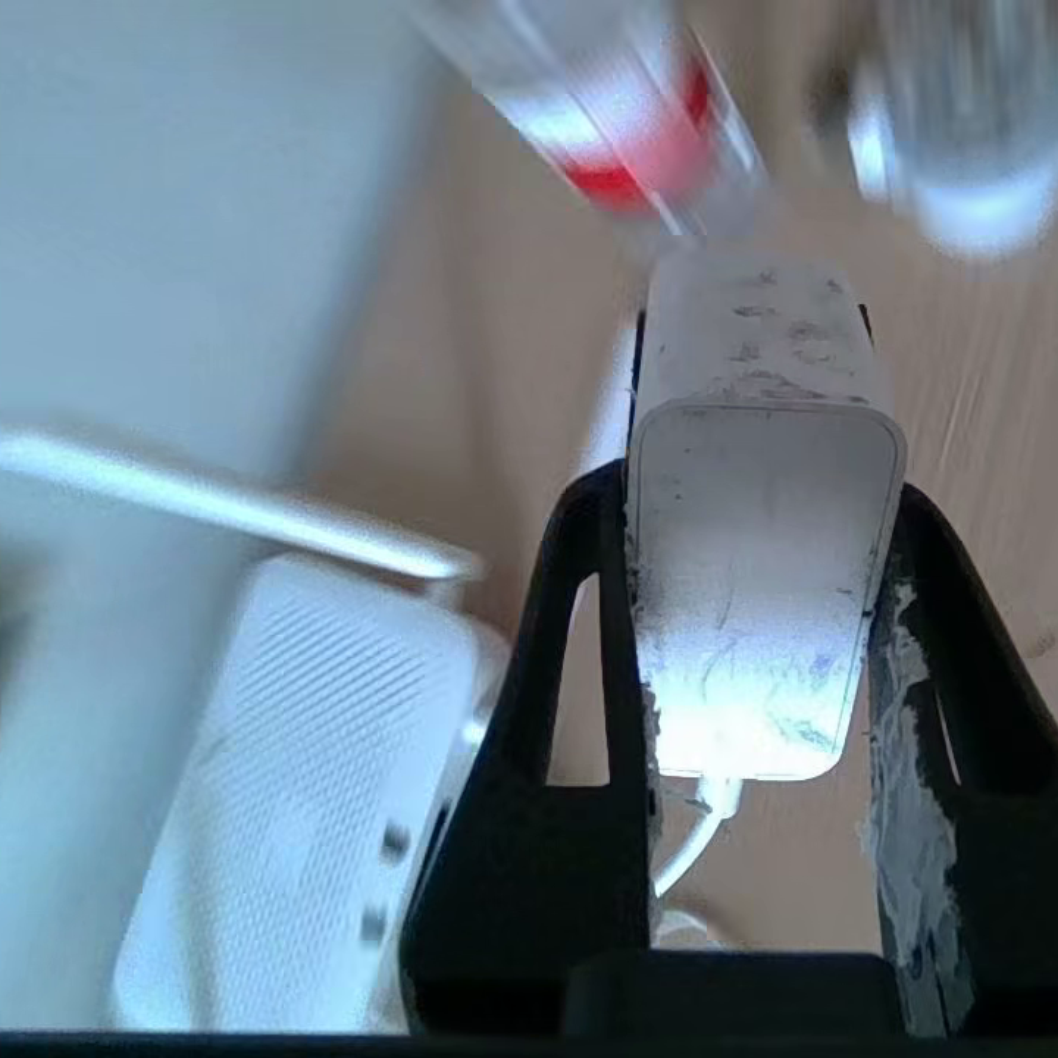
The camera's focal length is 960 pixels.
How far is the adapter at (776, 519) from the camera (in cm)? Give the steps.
Actual span ≈ 3.1 cm
Edges: (626, 502), (891, 533)
Span in pixels = √((891 - 626)² + (533 - 502)²) = 267 px
Distance from the camera = focal length · actual span / span in pixels = 960 · 3.1 / 267 = 11.1 cm
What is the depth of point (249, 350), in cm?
43.4
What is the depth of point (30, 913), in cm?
39.9
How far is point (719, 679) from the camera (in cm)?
12.3
